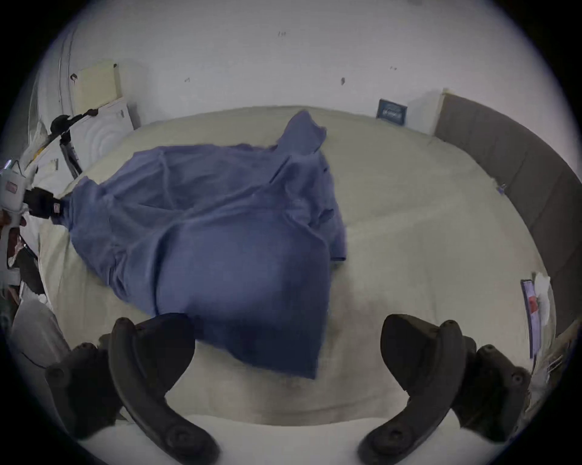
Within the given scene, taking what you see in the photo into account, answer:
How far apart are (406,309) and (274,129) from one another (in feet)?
1.391

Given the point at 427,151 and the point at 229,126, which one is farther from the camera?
the point at 229,126

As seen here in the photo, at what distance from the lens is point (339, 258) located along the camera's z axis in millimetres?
140

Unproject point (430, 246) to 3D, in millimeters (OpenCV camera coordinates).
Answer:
(152, 15, 148)

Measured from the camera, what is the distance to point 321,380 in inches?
3.28

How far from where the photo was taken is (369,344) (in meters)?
0.097

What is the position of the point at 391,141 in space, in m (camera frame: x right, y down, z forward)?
(0.252, -0.229, 0.345)

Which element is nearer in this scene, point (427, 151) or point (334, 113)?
point (427, 151)

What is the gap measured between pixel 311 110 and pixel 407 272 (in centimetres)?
68.8

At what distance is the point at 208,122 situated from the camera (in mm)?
488

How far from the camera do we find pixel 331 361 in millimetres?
91

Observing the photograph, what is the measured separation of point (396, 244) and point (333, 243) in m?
0.067

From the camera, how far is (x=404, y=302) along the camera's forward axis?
11.4 cm

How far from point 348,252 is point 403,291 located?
0.202 feet

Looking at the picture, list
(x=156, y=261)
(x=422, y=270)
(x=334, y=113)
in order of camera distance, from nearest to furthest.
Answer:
(x=156, y=261) → (x=422, y=270) → (x=334, y=113)

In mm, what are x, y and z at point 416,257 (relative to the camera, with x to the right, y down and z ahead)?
(124, 24, 141)

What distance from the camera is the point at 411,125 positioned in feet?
2.380

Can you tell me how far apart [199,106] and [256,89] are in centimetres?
41.9

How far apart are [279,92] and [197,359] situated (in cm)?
110.5

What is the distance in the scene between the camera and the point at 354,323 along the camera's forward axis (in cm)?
10.8

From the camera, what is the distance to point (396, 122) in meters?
0.743

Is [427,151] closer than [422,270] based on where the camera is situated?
No

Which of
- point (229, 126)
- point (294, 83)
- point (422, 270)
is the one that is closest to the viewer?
point (422, 270)
